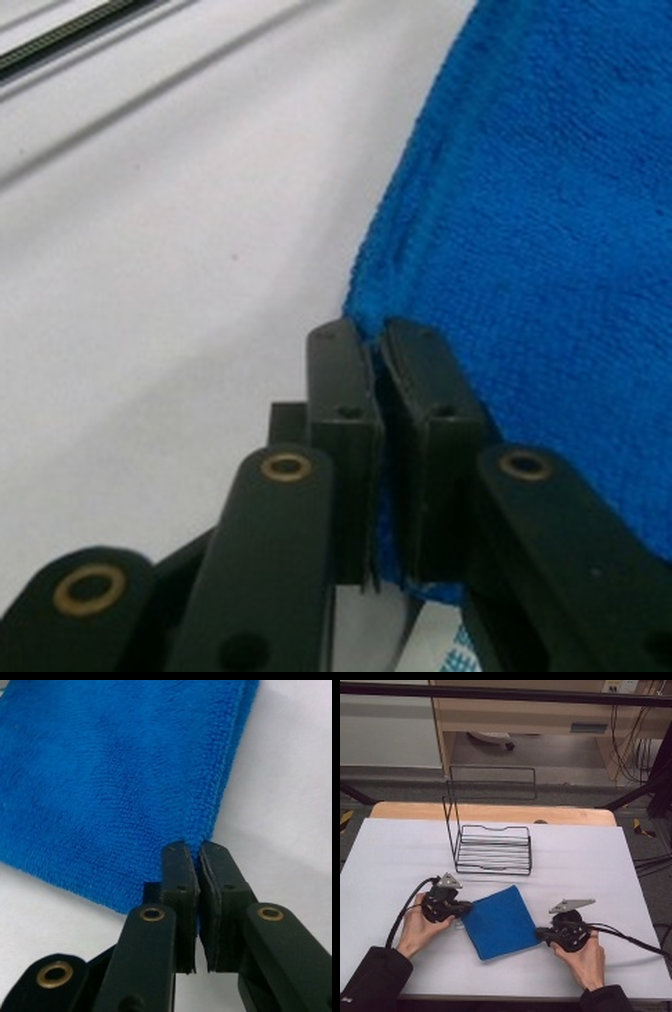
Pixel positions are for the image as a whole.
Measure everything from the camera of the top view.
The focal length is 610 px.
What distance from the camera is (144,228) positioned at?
127 millimetres

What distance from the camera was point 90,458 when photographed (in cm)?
10.6

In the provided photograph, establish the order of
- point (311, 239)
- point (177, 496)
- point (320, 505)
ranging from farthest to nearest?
point (311, 239), point (177, 496), point (320, 505)

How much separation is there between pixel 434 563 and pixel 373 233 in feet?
0.204

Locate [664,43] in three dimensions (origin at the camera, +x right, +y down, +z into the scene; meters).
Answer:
(0.079, -0.071, 0.149)

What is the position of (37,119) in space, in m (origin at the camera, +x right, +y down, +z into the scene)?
(-0.068, -0.049, 0.134)

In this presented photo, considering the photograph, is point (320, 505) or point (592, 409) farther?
point (592, 409)

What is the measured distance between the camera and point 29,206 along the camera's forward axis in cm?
12.5

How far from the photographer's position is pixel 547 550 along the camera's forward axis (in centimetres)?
5.7

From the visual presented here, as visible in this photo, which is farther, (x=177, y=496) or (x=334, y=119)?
(x=334, y=119)

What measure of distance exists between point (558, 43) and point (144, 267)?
11.0 centimetres

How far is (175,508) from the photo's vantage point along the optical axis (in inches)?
4.16

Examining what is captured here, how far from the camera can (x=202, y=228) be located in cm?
13.0

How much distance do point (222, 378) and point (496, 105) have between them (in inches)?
3.44

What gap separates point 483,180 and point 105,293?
8.2cm

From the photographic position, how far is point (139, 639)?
5.1 cm

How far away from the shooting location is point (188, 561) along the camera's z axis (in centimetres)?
6.5
